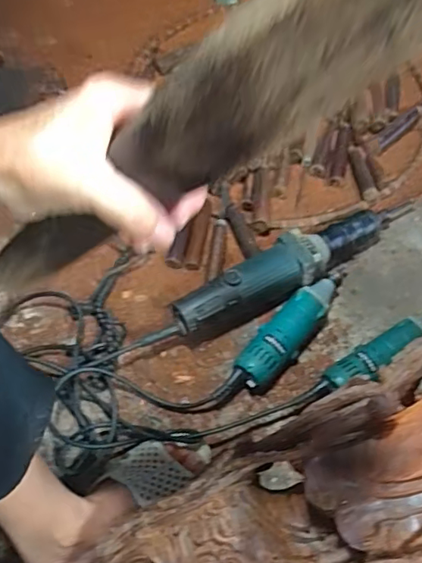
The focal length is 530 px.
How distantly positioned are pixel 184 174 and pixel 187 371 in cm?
47.8

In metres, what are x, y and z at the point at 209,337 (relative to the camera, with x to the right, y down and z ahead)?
(-0.002, 0.081, 0.737)

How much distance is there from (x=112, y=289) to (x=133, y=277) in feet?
0.115

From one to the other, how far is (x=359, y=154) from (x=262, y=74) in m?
0.711

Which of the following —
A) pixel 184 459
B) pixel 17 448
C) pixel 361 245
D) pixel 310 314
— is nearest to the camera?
pixel 17 448

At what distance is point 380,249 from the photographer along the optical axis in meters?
0.804

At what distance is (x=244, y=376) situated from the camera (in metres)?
0.669

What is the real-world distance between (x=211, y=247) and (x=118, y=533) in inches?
17.67

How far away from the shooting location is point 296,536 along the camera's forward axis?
1.363 ft

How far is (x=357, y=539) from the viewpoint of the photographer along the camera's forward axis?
379mm

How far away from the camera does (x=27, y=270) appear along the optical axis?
1.277 feet

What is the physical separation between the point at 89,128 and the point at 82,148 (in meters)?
0.010

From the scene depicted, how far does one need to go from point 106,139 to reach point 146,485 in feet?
1.348

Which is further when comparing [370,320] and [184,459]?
[370,320]

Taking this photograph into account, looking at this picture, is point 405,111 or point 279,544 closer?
point 279,544

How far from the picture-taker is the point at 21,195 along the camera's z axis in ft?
1.017

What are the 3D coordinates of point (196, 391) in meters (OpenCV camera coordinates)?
(-0.019, 0.148, 0.697)

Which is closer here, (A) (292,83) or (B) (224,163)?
(A) (292,83)

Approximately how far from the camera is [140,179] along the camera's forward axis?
0.948 ft

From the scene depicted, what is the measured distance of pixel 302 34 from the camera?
212mm

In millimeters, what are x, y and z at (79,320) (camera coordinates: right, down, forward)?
(-186, 61, 769)

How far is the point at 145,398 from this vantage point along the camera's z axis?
69.4 cm

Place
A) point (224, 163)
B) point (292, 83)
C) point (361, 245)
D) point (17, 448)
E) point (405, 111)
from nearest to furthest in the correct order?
1. point (292, 83)
2. point (224, 163)
3. point (17, 448)
4. point (361, 245)
5. point (405, 111)
